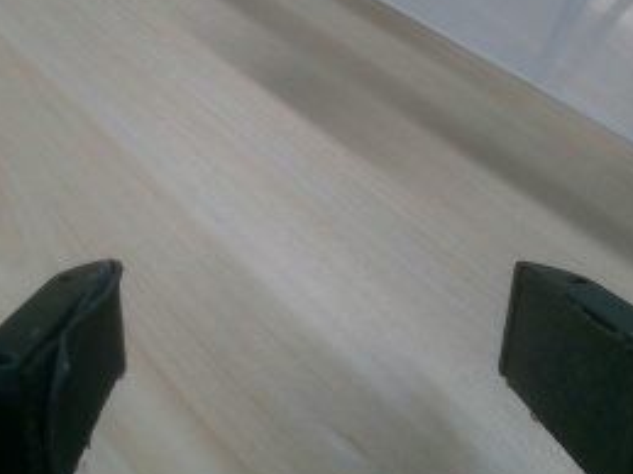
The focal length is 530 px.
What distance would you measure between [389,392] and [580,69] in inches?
4.83

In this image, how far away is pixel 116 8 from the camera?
0.198m

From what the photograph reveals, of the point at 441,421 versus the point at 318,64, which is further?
the point at 318,64

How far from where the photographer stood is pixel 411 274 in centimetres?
14.8

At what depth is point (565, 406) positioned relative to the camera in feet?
0.282

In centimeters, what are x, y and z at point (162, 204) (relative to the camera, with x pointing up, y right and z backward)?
(1.0, -4.7, -15.8)

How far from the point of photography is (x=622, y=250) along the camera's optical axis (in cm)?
15.1

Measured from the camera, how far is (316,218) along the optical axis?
156 millimetres

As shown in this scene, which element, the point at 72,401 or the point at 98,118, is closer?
the point at 72,401

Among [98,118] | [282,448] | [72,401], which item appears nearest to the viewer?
[72,401]

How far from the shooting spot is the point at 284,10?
19.5 centimetres

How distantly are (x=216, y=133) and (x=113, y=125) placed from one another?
0.116 feet

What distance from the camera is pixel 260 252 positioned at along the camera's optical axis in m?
0.151

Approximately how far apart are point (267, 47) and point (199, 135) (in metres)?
0.043

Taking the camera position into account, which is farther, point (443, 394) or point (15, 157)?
point (15, 157)

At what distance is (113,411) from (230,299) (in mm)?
42

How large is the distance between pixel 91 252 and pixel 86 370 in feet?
0.275

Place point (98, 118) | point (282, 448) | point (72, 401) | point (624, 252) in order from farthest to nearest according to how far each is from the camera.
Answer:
point (98, 118) > point (624, 252) > point (282, 448) > point (72, 401)

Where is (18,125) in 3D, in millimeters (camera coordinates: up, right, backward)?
(38, -102, -173)

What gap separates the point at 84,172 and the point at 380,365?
0.356ft

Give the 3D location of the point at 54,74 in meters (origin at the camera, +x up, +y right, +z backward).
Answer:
(0.058, -0.094, -0.183)

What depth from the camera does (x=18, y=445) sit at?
61 millimetres

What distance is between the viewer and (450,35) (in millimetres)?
188
